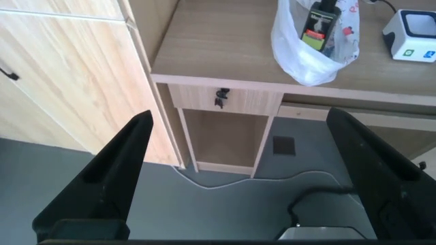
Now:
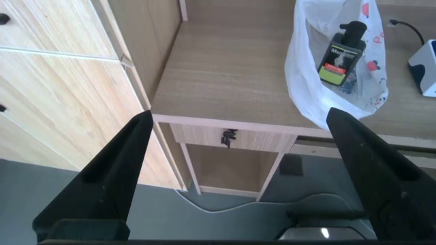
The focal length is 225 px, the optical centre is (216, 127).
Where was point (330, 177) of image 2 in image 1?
[320, 155]
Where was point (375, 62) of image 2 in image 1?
[350, 27]
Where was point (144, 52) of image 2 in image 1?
[146, 19]
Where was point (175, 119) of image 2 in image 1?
[172, 79]
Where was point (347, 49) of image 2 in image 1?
[324, 14]
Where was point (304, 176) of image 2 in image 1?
[296, 155]
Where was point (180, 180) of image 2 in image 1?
[179, 156]
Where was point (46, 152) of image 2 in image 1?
[52, 128]
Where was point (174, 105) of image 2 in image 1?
[172, 66]
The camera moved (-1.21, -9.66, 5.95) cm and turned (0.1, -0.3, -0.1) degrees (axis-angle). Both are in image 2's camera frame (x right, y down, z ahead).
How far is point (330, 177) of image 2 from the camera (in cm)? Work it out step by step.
Same point in image 1: (320, 155)
Lens distortion: small
With the camera's turn undone = (320, 155) rotated by (-0.1, 0.3, 0.1) degrees = (321, 156)
Shift in y = 156 - 177 = -21 px
Pixels from centre = 156 - 127 = 29 px
Depth = (focal length × move down - pixels from centre × move ahead) / shift = (225 × (-9.66) - 29 × 5.95) / (-21) = (-2173.5 - 172.55) / (-21) = -2346.05 / (-21) = 111.7 cm
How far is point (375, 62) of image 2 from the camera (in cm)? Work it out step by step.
Same point in image 1: (350, 27)
Lens distortion: small
With the camera's turn undone = (350, 27) rotated by (-0.1, 0.3, 0.1) degrees = (352, 27)
Shift in y = 27 - 62 = -35 px
Pixels from centre = 27 - 127 = -100 px
Depth = (focal length × move down - pixels from centre × move ahead) / shift = (225 × (-9.66) - (-100) × 5.95) / (-35) = (-2173.5 - (-595)) / (-35) = -1578.5 / (-35) = 45.1 cm
